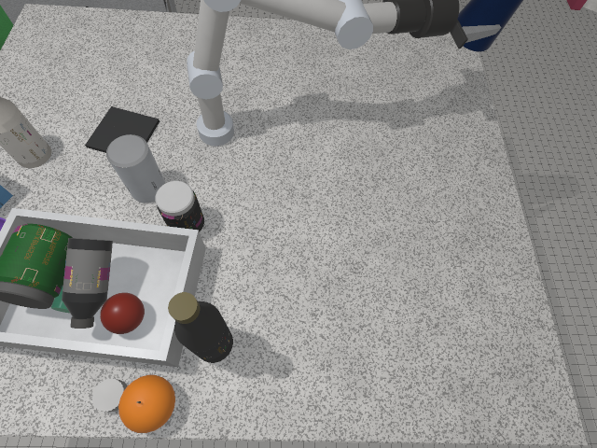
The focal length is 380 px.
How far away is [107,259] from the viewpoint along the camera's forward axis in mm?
567

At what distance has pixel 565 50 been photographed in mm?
2178

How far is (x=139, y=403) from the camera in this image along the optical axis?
504mm

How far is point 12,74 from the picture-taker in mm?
837

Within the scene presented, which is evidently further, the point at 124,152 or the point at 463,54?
the point at 463,54

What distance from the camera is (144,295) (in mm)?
633

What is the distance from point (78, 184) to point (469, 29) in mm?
741

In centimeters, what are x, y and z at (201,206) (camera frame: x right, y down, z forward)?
(-18.1, -3.2, 71.6)

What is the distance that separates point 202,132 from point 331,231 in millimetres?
319

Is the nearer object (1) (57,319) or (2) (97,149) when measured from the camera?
(1) (57,319)

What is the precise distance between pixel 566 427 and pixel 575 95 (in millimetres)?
2039

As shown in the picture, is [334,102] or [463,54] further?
[463,54]

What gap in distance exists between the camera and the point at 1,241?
1.923ft

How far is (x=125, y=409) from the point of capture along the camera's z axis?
0.50 metres

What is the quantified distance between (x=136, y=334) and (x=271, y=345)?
0.704 feet

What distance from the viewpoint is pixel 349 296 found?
654 millimetres

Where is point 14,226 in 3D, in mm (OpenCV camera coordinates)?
(-450, 4, 605)

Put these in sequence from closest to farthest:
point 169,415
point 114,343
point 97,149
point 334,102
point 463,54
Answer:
point 169,415
point 114,343
point 97,149
point 334,102
point 463,54

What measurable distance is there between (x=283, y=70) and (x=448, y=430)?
2.557ft

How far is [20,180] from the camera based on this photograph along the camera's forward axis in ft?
2.36

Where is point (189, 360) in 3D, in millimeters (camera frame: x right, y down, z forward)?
(-169, 212, 594)

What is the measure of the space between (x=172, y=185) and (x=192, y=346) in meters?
0.27

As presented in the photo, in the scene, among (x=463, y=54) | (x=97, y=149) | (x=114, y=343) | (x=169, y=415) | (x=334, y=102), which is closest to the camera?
(x=169, y=415)
